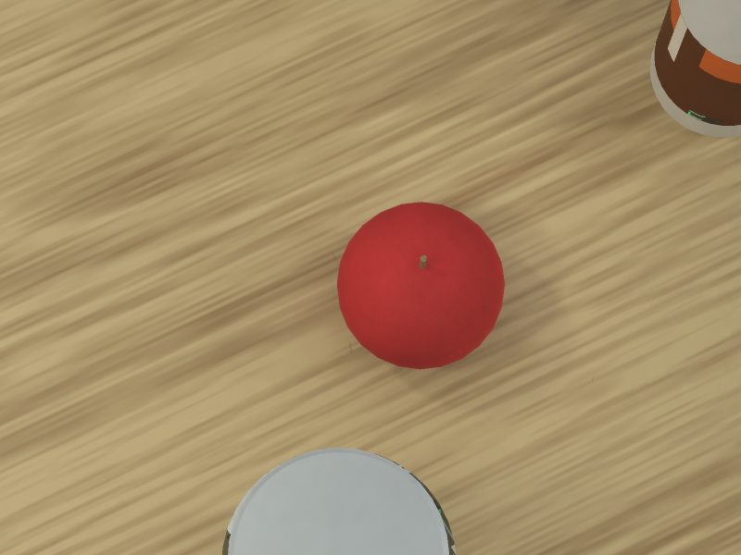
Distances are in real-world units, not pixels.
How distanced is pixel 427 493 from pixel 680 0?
23.0cm

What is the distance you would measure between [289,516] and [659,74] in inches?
11.09

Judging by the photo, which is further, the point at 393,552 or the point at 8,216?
the point at 8,216

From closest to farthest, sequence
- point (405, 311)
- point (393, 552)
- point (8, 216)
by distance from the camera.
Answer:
point (393, 552) < point (405, 311) < point (8, 216)

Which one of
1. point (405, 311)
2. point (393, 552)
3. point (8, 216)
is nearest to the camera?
point (393, 552)

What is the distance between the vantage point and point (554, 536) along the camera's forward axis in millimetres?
888

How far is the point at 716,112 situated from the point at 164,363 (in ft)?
0.804

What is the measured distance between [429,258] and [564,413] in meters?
0.096

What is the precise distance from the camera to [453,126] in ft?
3.058

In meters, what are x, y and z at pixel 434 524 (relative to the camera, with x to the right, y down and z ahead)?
(0.021, 0.082, 0.740)

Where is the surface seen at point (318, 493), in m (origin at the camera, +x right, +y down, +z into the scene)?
(-0.017, 0.072, 0.742)

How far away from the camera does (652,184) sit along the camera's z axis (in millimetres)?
926

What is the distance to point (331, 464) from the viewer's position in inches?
29.32

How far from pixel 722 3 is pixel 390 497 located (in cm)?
23.0

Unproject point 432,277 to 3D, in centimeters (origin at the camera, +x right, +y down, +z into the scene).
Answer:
(2.3, 0.0, 85.2)

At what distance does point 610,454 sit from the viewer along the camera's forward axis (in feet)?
2.942

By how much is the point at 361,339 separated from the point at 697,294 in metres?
0.144

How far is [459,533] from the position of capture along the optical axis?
2.915 ft

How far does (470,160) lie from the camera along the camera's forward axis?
3.045 feet

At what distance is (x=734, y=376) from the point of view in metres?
0.905

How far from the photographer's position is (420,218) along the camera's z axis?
0.864 meters
